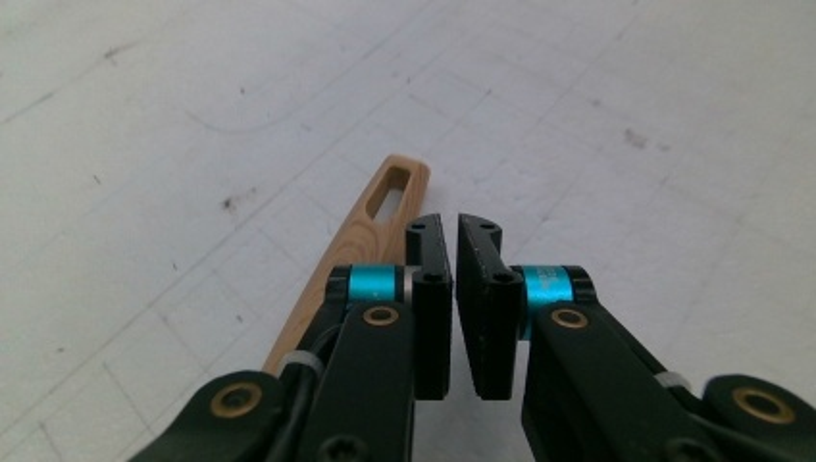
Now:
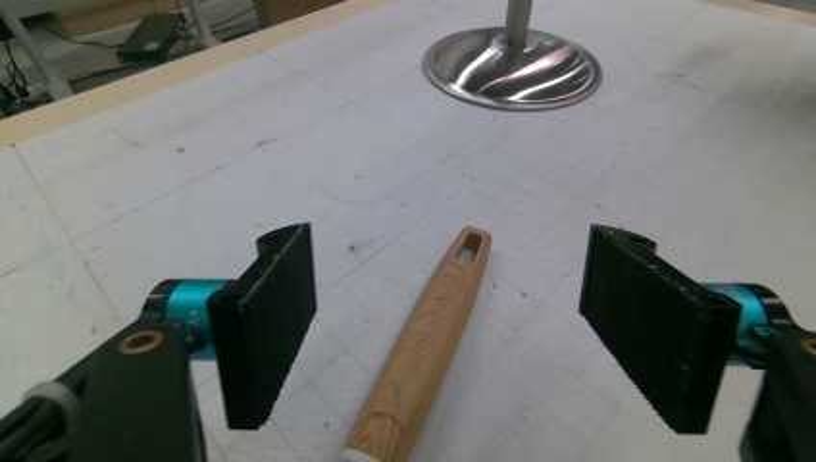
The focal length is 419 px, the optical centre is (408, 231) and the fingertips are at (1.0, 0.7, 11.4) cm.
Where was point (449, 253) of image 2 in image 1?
[359, 202]
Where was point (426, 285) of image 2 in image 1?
[322, 258]
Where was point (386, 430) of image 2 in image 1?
out of view
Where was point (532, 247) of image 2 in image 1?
[493, 177]
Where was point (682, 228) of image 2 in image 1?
[722, 125]
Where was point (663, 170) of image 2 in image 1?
[693, 36]
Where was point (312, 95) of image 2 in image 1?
out of view
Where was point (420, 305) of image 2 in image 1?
[312, 286]
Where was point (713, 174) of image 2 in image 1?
[771, 32]
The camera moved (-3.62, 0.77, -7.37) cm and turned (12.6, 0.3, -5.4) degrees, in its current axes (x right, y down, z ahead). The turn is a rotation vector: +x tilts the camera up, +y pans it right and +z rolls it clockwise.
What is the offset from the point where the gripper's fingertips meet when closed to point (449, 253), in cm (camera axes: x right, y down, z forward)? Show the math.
In image 1: (359, 202)
Lens distortion: small
Corrected for the turn = (359, 202) rotated by (-12.6, -0.3, 5.4) degrees = (355, 290)
Parallax in x = 355 - 449 = -94 px
Pixels from centre = 355 - 408 = -53 px
Depth = (focal length * move right - pixels from centre * move ahead) / parallax = (419 * (-3.62) - (-53) * (-7.37)) / (-94) = (-1516.78 - 390.61) / (-94) = -1907.39 / (-94) = 20.3 cm
Right of the camera = (x - centre x) * depth / focal length = (449 - 408) * 20.3 / 419 = 2.0 cm
Down from the camera = (y - centre y) * depth / focal length = (253 - 231) * 20.3 / 419 = 1.1 cm
Offset = (right, down, depth) - fingertips = (2.0, 1.1, 20.3) - (1.0, 0.7, 11.4) = (1.0, 0.4, 8.9) cm
Is that point where the fingertips would close? no
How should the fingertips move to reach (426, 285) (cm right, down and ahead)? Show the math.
In image 1: (322, 258)
Lens distortion: small
Corrected for the turn = (322, 258) rotated by (-12.6, -0.3, 5.4) degrees = (310, 345)
Parallax in x = 310 - 426 = -116 px
Pixels from centre = 310 - 408 = -98 px
Depth = (focal length * move right - pixels from centre * move ahead) / parallax = (419 * (-3.62) - (-98) * (-7.37)) / (-116) = (-1516.78 - 722.26) / (-116) = -2239.04 / (-116) = 19.3 cm
Right of the camera = (x - centre x) * depth / focal length = (426 - 408) * 19.3 / 419 = 0.8 cm
Down from the camera = (y - centre y) * depth / focal length = (285 - 231) * 19.3 / 419 = 2.5 cm
Offset = (right, down, depth) - fingertips = (0.8, 2.5, 19.3) - (1.0, 0.7, 11.4) = (-0.2, 1.8, 7.9) cm
Is that point where the fingertips would close? no
